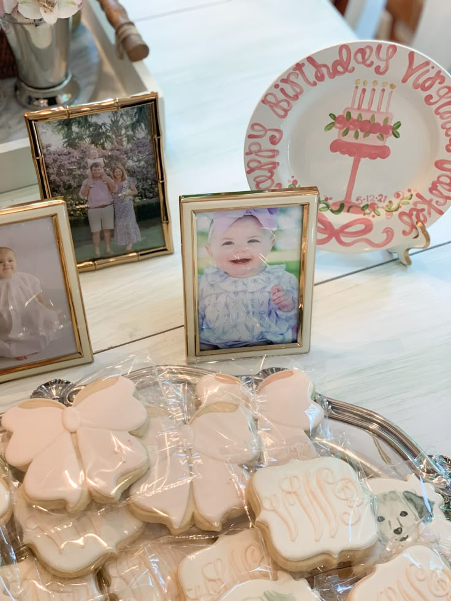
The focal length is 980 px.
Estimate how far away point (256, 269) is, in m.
0.81
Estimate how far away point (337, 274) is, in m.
0.93
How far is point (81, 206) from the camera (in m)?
0.85
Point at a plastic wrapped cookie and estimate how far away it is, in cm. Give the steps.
Position in the image: (312, 513)
Edges: (247, 485), (376, 540)
Apparent size = sqrt((376 - 247)^2 + (540 - 485)^2) = 140 px
Actual size: about 10.0 cm
Depth = focal length * actual size / apparent size = 980 * 10.0 / 140 = 70.0 cm
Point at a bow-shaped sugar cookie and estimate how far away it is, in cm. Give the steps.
Position in the image: (196, 468)
Edges: (153, 521), (242, 408)
Apparent size = sqrt((242 - 153)^2 + (521 - 408)^2) = 144 px
Actual size: about 10.8 cm
Depth = focal length * actual size / apparent size = 980 * 10.8 / 144 = 73.5 cm
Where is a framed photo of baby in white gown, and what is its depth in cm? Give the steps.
Position in the image: (249, 272)
Edges: (238, 354), (258, 192)
Apparent size = sqrt((258 - 238)^2 + (354 - 192)^2) = 163 px
Actual size: about 13.4 cm
Depth = focal length * actual size / apparent size = 980 * 13.4 / 163 = 80.6 cm
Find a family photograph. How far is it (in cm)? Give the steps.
Position in the image: (105, 181)
Edges: (88, 114), (126, 253)
Apparent size = sqrt((126 - 88)^2 + (253 - 114)^2) = 144 px
Actual size: about 12.4 cm
Depth = focal length * actual size / apparent size = 980 * 12.4 / 144 = 84.4 cm
